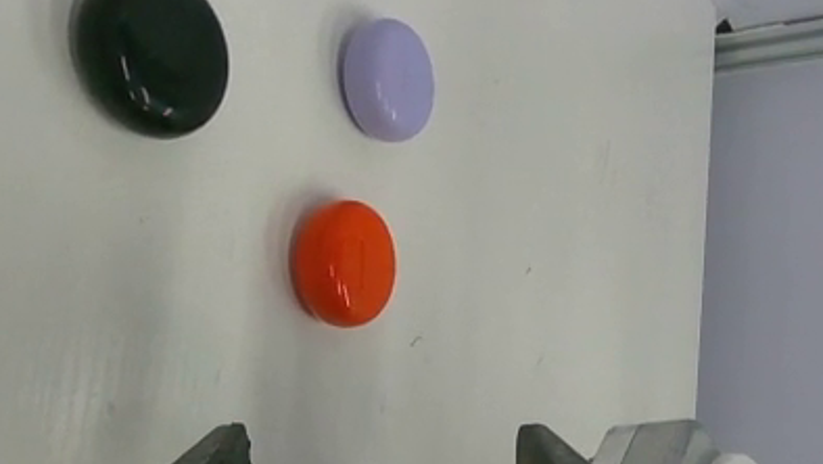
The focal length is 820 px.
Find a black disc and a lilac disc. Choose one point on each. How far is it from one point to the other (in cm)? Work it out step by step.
Black disc: at (151, 42), depth: about 22.9 cm
Lilac disc: at (387, 63), depth: about 32.2 cm
Offset across the image: about 7.0 cm
Depth offset = 32.2 - 22.9 = 9.3 cm
Distance = sqrt(offset across the image^2 + depth offset^2) = sqrt(7.0^2 + 9.3^2) = 11.6 cm
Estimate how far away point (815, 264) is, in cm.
80.4
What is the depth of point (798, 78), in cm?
83.0
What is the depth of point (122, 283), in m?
0.244
